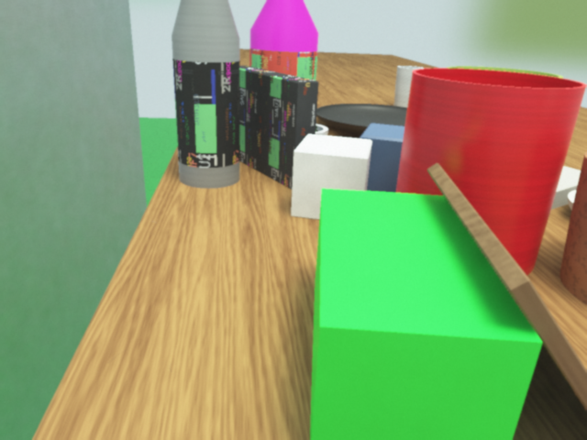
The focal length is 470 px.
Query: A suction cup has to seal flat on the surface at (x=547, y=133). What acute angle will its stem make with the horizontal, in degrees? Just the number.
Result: 0
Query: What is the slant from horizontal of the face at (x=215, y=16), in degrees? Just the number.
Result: 72
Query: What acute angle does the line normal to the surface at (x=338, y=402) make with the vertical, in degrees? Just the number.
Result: 90
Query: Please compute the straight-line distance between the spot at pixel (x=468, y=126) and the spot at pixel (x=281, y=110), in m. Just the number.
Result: 0.152
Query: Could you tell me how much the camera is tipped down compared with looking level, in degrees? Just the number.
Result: 23
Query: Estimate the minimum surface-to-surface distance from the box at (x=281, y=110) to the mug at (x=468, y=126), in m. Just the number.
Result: 0.080
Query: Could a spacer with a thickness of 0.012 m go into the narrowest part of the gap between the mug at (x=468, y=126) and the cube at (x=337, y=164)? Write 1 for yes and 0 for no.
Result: 1
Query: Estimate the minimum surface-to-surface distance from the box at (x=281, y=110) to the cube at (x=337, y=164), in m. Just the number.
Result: 0.009
